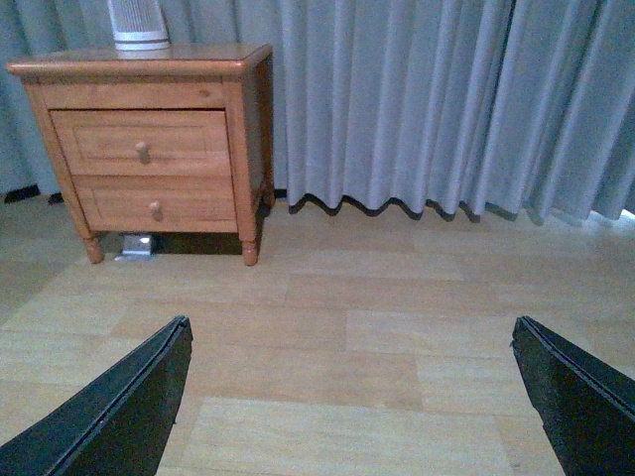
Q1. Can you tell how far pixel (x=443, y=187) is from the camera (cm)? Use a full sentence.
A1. Relative to the camera, pixel (x=443, y=187) sits at a depth of 122.4 centimetres.

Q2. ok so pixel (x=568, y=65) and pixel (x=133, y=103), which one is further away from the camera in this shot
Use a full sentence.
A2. Between pixel (x=133, y=103) and pixel (x=568, y=65), the one that lies farther from the camera is pixel (x=568, y=65).

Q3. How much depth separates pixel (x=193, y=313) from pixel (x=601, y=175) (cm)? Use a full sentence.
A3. The depth gap between pixel (x=193, y=313) and the farther pixel (x=601, y=175) is 18.9 centimetres.

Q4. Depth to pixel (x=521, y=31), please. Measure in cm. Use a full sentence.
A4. The distance between the camera and pixel (x=521, y=31) comes out to 95.9 centimetres.

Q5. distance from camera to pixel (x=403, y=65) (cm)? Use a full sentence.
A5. The estimated depth of pixel (x=403, y=65) from the camera is 105.0 centimetres.

